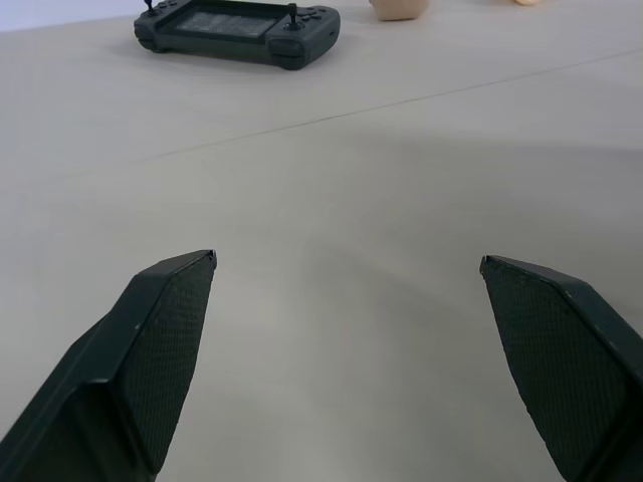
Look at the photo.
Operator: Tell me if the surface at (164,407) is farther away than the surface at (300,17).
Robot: No
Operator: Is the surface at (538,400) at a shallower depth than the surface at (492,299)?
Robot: Yes
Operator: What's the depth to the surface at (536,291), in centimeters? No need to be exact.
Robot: ~8 cm
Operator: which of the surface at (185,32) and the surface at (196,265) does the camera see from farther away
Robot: The surface at (185,32)
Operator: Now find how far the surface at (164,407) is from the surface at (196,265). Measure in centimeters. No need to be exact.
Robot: ~3 cm
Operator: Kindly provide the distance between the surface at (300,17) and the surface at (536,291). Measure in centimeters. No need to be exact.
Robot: ~38 cm
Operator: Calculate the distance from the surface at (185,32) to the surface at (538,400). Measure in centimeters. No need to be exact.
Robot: ~43 cm
